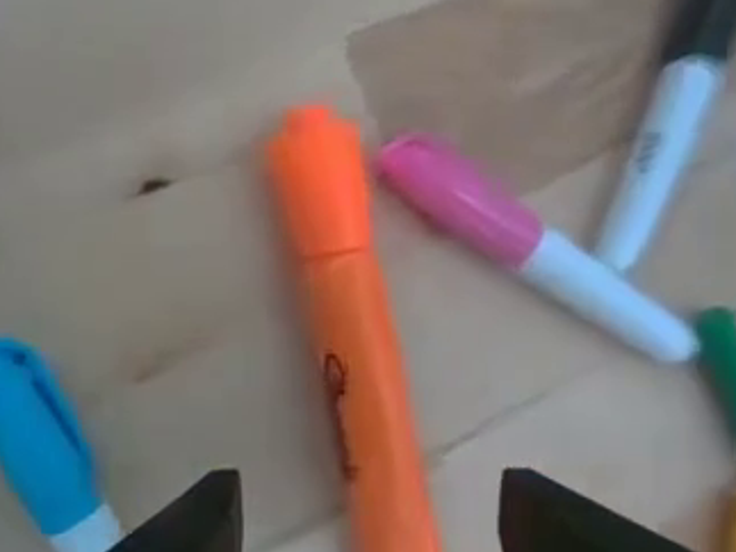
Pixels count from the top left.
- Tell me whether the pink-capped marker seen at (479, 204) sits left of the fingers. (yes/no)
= No
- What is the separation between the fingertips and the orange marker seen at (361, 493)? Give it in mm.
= 36
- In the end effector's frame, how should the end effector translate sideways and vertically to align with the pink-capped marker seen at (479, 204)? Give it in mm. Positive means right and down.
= (27, -33)
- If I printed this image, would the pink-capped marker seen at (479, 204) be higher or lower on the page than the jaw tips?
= Higher
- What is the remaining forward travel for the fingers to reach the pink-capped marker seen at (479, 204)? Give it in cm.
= 5.9
